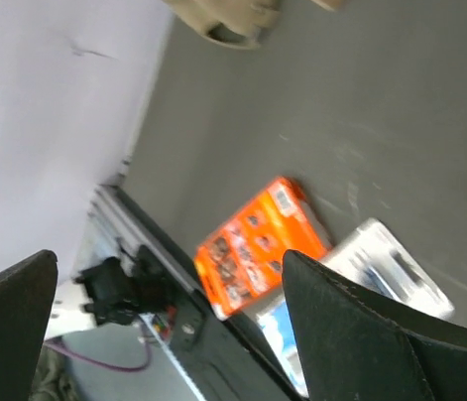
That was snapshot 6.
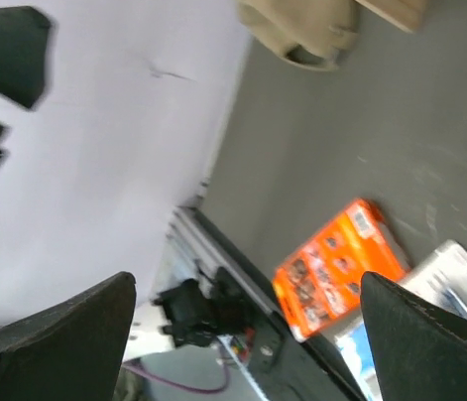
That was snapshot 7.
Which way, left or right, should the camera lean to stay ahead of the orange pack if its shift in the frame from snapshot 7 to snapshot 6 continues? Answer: left
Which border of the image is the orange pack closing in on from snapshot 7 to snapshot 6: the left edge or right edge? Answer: left edge
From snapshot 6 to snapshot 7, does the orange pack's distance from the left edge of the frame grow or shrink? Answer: grow
